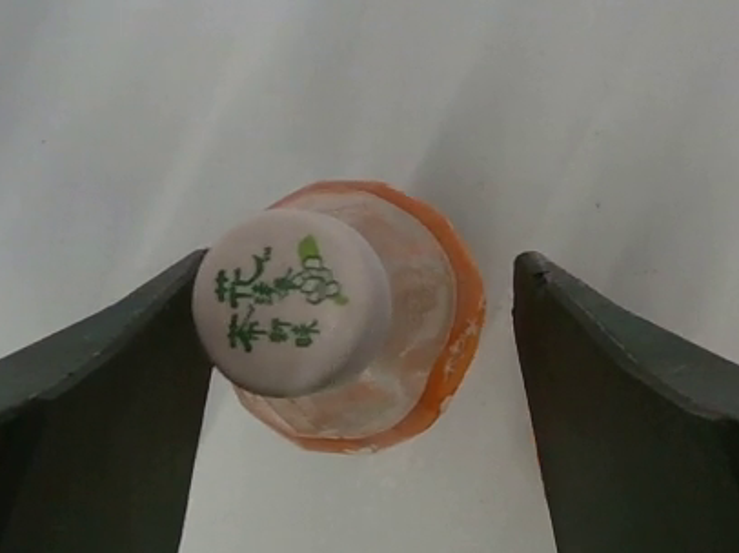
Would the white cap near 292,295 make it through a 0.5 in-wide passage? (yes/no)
No.
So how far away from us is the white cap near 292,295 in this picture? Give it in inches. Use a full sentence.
The white cap near 292,295 sits 4.3 in from the camera.
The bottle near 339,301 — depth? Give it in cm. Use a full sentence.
The estimated depth of the bottle near 339,301 from the camera is 10.8 cm.
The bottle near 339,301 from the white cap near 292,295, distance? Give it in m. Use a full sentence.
The actual distance between the bottle near 339,301 and the white cap near 292,295 is close to 0.007 m.
